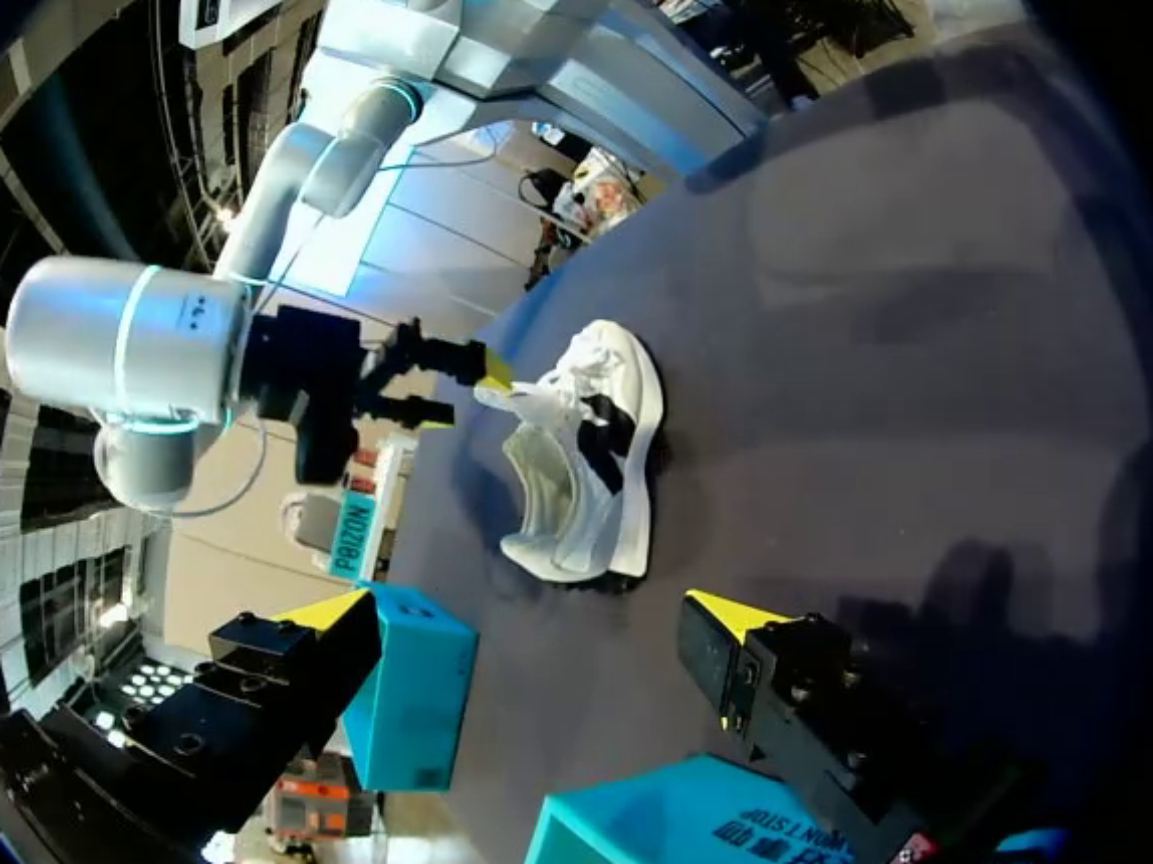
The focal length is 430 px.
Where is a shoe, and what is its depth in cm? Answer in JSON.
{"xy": [577, 449], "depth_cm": 35.8}
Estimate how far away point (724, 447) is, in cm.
33.0
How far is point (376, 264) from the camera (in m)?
2.278
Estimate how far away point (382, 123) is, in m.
0.540
